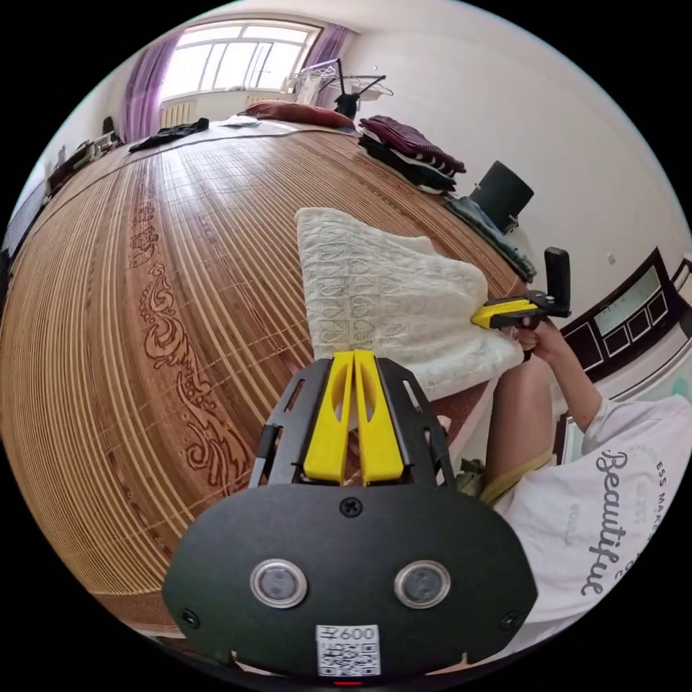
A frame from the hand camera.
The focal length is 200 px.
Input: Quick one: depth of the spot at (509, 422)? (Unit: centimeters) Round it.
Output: About 57 cm
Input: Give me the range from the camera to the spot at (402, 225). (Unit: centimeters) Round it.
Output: About 58 cm
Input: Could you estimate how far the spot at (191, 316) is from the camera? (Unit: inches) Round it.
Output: About 9 in
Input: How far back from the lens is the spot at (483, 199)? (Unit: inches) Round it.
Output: About 82 in
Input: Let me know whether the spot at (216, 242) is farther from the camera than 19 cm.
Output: Yes
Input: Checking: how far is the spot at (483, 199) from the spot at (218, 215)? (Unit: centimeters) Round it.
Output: About 348 cm
